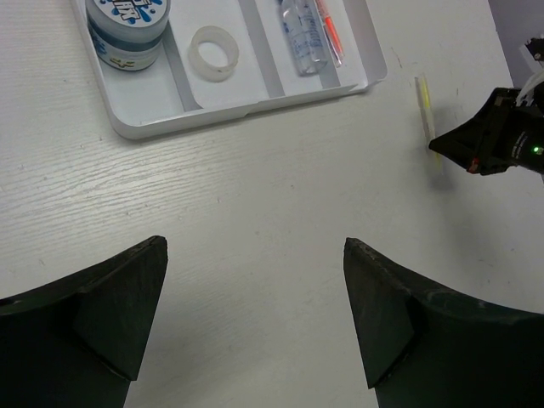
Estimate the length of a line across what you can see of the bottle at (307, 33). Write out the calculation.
Actual size ≈ 3.6 cm
Endpoints: (289, 39), (318, 31)
Size in the image = sqrt((318 - 289)^2 + (39 - 31)^2) = 30 px
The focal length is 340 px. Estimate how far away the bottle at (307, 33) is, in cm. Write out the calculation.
Distance from the camera = focal length * actual size / size in the image = 340 * 3.6 / 30 = 40.8 cm
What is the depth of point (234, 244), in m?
0.35
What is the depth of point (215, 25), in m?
0.35
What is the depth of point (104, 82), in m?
0.28
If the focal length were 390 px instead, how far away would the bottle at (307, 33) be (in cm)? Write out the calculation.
Distance from the camera = focal length * actual size / size in the image = 390 * 3.6 / 30 = 46.8 cm
